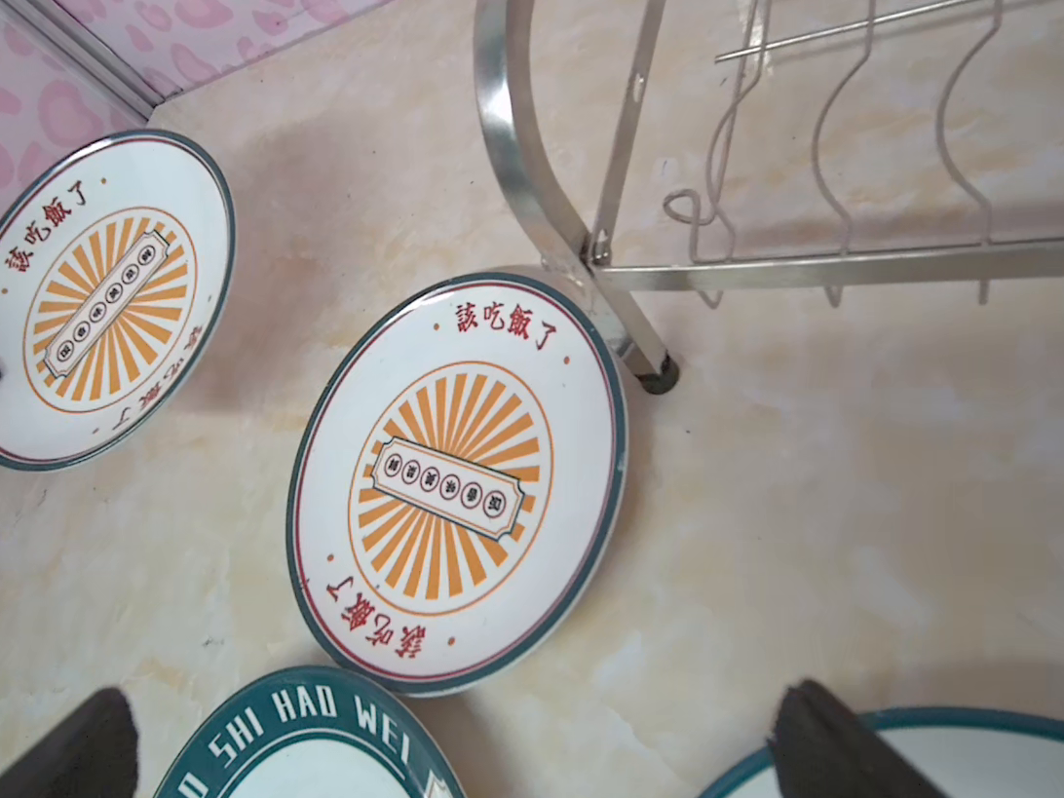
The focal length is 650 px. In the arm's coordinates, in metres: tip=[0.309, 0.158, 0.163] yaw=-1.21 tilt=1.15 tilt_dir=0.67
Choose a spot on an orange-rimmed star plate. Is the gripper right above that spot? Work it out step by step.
Orange-rimmed star plate: pixel (94, 293)
Going straight down, the gripper lands at: (725, 769)
Error right in the picture ≈ -0.298 m
Error up in the picture ≈ 0.245 m
Picture right, in the arm's axes = (cos(yaw), sin(yaw)) = (cos(-1.21), sin(-1.21)) = (0.353, -0.936)
Picture up, in the arm's axes = (-sin(yaw), cos(yaw)) = (0.936, 0.353)
Move = error right × picture right + error up × picture up = -0.298 × (0.353, -0.936) + 0.245 × (0.936, 0.353) = (0.124, 0.365) m
Target = tip + move = (0.309, 0.158) + (0.124, 0.365) = (0.433, 0.523) m
Distance to move = √(0.124² + 0.365²) = 0.385 m
Lined up (within 0.02 m)? 0.385 ≥ 0.02, so no
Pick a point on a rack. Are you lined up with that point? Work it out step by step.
Rack: pixel (1048, 58)
Going straight down, the gripper lands at: (725, 769)
Error right in the picture ≈ 0.162 m
Error up in the picture ≈ 0.201 m
Picture right, in the arm's axes = (cos(yaw), sin(yaw)) = (cos(-1.21), sin(-1.21)) = (0.353, -0.936)
Picture up, in the arm's axes = (-sin(yaw), cos(yaw)) = (0.936, 0.353)
Move = error right × picture right + error up × picture up = 0.162 × (0.353, -0.936) + 0.201 × (0.936, 0.353) = (0.245, -0.081) m
Target = tip + move = (0.309, 0.158) + (0.245, -0.081) = (0.554, 0.077) m
Distance to move = √(0.245² + (-0.081)²) = 0.258 m
Lined up (within 0.02 m)? 0.258 ≥ 0.02, so no
